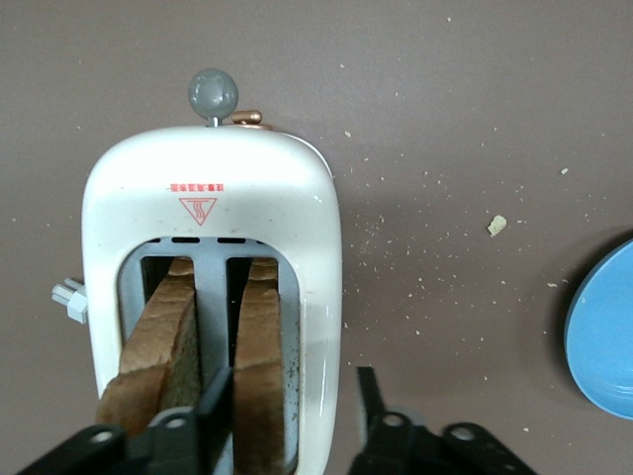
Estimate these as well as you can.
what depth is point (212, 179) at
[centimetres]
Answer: 17.3 centimetres
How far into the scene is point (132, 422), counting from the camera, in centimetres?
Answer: 12.8 centimetres
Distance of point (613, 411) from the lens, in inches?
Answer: 14.5 inches
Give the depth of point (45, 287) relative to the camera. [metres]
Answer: 0.348 metres
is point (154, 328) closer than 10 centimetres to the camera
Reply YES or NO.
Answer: NO
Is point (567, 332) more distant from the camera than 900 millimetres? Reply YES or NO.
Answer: NO
